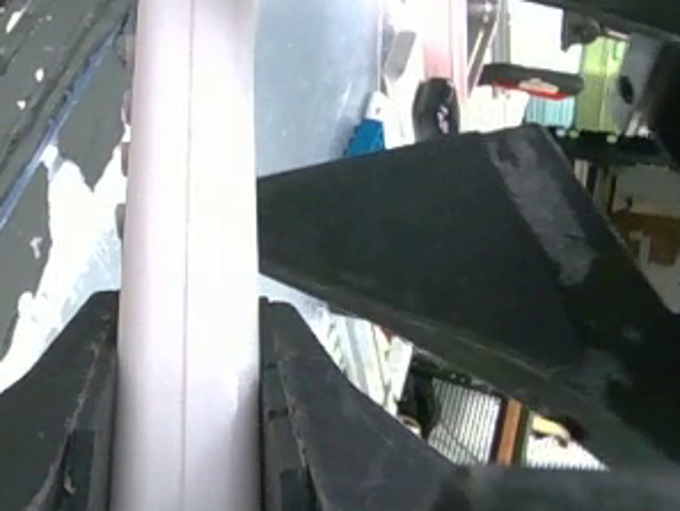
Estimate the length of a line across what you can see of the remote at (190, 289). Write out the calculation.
Real size: about 1.6 cm
Endpoints: (122, 289), (257, 289)
Apparent size = 257 - 122 = 135 px
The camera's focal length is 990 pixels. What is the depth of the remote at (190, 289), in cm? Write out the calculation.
Depth = focal length * real size / apparent size = 990 * 1.6 / 135 = 11.7 cm
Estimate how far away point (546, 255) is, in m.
0.19
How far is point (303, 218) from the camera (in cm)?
19.8
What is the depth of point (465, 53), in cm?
95.2
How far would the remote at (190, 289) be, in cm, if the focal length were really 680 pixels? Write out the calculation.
Depth = focal length * real size / apparent size = 680 * 1.6 / 135 = 8.1 cm
